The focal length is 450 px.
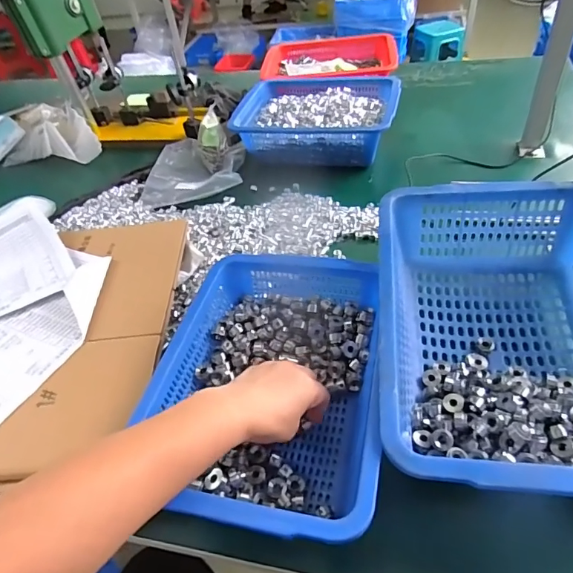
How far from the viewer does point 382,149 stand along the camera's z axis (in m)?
0.961

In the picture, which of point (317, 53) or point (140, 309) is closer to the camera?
point (140, 309)

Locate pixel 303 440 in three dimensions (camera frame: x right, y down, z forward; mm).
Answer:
(19, 166, 486)

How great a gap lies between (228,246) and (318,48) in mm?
760

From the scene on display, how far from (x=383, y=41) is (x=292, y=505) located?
108.7cm

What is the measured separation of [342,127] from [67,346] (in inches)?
23.23

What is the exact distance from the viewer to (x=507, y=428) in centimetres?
41.8

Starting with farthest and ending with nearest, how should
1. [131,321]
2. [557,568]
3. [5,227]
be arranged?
1. [5,227]
2. [131,321]
3. [557,568]

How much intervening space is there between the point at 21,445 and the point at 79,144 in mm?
747

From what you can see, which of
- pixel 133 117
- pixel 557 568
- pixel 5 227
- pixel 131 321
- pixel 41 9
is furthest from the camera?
pixel 133 117

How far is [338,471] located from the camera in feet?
1.496

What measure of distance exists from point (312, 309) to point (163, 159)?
0.551 metres

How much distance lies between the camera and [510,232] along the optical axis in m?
0.572

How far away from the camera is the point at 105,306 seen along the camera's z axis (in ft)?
1.956

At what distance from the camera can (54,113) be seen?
3.586ft

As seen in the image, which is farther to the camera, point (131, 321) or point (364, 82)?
point (364, 82)

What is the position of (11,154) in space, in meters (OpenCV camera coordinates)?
(-0.650, -0.311, 1.064)

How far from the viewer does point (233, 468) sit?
1.433ft

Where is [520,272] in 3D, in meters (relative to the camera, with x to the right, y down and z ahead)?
(0.308, -0.018, 0.593)

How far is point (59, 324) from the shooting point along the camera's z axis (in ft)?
1.869

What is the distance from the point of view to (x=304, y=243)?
70.3cm

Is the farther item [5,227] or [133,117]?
[133,117]

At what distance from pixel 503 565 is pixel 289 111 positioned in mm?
819
